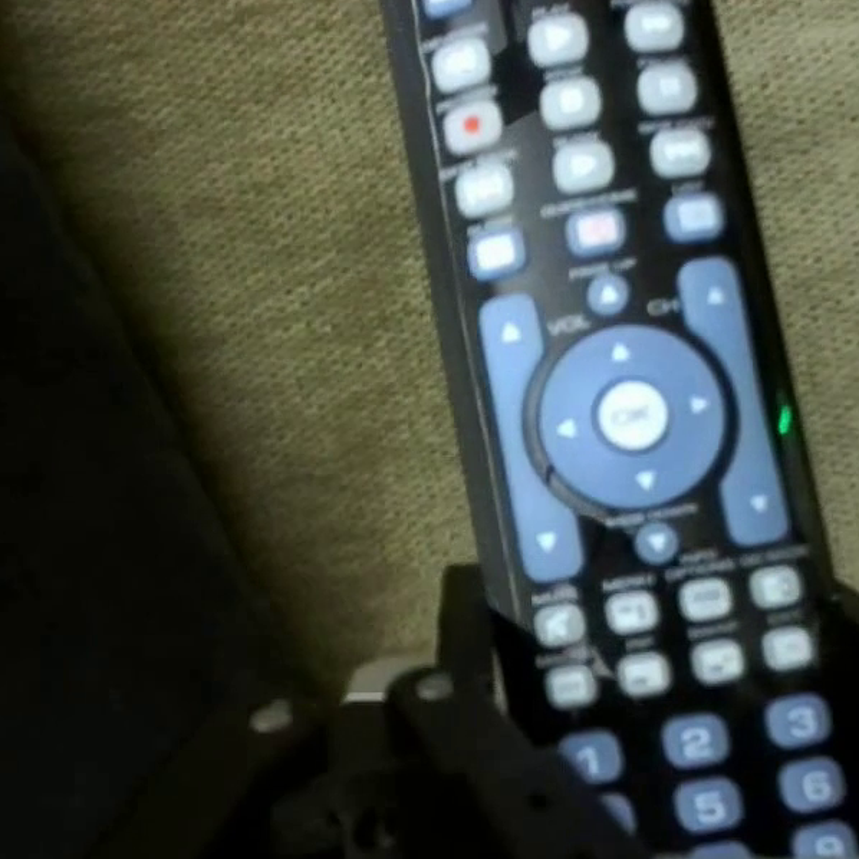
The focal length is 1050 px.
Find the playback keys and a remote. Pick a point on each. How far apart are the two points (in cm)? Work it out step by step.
Playback keys: at (572, 104), depth ≈ 15.7 cm
Remote: at (634, 412), depth ≈ 15.4 cm
Gap in the image plane ≈ 4.7 cm
Depth gap = 15.7 - 15.4 = 0.3 cm
Straight-line distance = √(gap in the image plane² + depth gap²) = √(4.7² + 0.3²) = 4.7 cm
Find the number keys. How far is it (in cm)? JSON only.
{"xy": [706, 802], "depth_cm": 15.0}
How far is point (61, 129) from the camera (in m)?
0.304
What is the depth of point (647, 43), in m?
0.157
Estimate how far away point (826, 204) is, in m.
0.280
